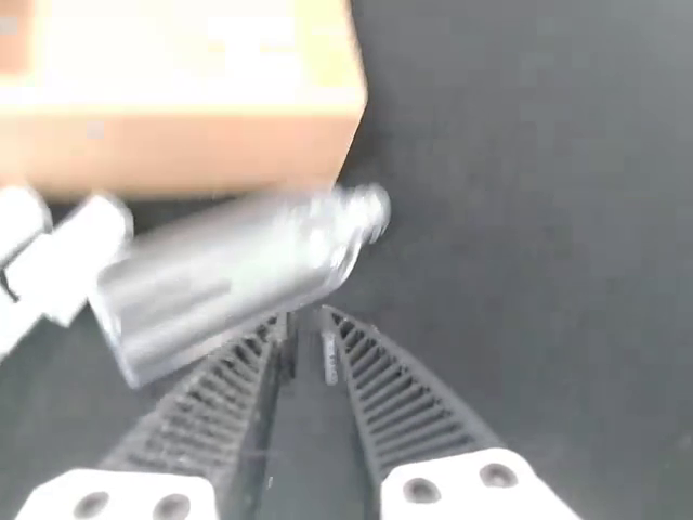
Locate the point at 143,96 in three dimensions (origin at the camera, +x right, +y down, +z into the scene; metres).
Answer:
(-0.064, -0.051, 0.161)

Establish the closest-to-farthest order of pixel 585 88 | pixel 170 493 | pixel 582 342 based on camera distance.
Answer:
pixel 170 493
pixel 582 342
pixel 585 88

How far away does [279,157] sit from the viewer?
0.200 meters

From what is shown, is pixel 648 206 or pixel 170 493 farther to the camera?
pixel 648 206

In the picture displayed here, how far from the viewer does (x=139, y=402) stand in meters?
0.175

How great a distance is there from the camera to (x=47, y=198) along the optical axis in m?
0.198

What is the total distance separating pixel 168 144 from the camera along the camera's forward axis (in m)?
0.181

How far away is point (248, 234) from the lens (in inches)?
7.77

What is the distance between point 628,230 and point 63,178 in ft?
0.871

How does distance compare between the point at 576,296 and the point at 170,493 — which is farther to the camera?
the point at 576,296

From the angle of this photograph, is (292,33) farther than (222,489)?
Yes

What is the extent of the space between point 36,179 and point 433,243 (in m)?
0.165

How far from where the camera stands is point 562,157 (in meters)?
0.269

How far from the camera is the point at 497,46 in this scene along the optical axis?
11.61 inches

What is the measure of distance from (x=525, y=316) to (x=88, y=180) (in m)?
0.193

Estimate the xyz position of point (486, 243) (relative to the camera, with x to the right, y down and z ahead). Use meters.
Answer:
(0.070, -0.006, 0.235)

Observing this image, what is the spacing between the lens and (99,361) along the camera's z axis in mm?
178

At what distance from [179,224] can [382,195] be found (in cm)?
9.3

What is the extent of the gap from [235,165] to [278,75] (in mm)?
72

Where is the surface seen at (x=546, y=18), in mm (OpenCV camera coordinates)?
(132, -151, 317)

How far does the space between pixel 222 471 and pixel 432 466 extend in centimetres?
3.4

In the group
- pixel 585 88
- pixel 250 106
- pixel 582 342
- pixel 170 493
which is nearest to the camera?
pixel 170 493

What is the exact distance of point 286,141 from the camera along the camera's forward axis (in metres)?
0.190
